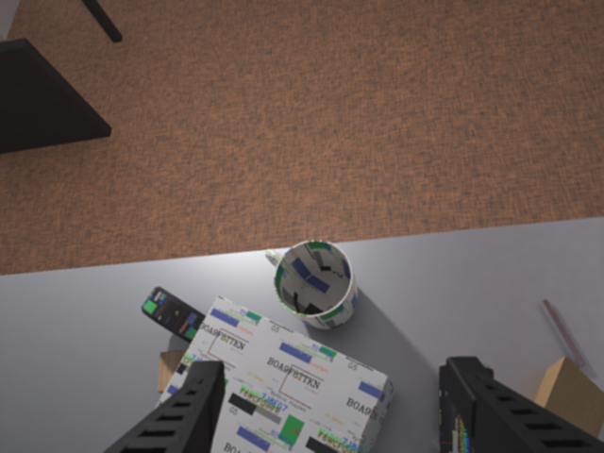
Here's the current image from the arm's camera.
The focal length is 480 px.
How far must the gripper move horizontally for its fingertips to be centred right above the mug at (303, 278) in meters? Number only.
0.169

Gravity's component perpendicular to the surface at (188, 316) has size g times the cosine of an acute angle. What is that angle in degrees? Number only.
44

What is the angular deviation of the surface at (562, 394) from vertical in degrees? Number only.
40

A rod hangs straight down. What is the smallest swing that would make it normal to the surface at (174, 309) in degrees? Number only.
19

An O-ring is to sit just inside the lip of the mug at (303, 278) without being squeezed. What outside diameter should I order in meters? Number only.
0.083

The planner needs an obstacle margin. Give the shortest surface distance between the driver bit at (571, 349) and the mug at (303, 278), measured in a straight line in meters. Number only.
0.197

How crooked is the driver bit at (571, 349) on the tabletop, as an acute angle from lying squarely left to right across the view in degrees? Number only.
73

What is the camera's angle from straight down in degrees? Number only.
29

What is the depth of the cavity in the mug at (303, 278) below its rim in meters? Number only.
0.080

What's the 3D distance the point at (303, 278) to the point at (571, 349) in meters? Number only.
0.299

